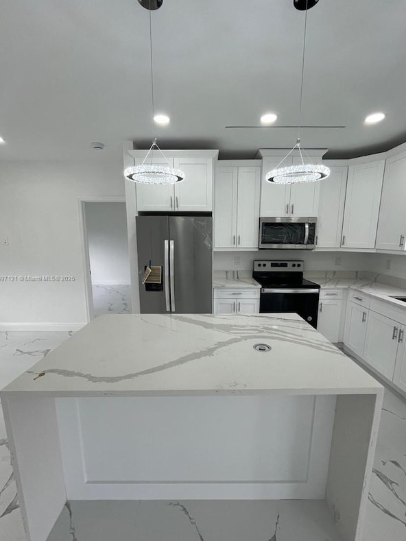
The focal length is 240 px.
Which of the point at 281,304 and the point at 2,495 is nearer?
the point at 2,495

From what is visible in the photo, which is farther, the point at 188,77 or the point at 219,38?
the point at 188,77

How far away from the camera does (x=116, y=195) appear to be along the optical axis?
3606 millimetres

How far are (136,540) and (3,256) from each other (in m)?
4.11

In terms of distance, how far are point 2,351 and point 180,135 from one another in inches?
140

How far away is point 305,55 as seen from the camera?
1.49 meters

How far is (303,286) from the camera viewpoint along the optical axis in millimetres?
2985

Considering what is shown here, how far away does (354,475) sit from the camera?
105 centimetres

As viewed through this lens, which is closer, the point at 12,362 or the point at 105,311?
the point at 12,362

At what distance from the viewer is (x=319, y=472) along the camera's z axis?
1277mm

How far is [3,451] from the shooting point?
163 cm

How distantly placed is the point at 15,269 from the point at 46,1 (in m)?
3.62

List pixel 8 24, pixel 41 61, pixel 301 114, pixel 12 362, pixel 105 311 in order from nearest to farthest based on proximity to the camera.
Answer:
1. pixel 8 24
2. pixel 41 61
3. pixel 301 114
4. pixel 12 362
5. pixel 105 311

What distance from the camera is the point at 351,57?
151cm

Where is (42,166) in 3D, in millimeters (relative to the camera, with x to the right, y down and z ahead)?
(-2364, -1515, 3565)

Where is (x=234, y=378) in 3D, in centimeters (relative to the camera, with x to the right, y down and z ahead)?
(13, 43, 92)

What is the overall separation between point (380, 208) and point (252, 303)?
1903 millimetres

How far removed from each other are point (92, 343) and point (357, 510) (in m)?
1.46

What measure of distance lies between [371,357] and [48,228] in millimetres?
4681

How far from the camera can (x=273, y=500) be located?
129 centimetres

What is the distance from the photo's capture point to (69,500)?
4.22ft

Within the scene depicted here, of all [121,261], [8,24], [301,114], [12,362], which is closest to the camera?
[8,24]

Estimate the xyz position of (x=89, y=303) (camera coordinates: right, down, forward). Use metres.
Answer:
(-1.86, 0.55, 3.87)
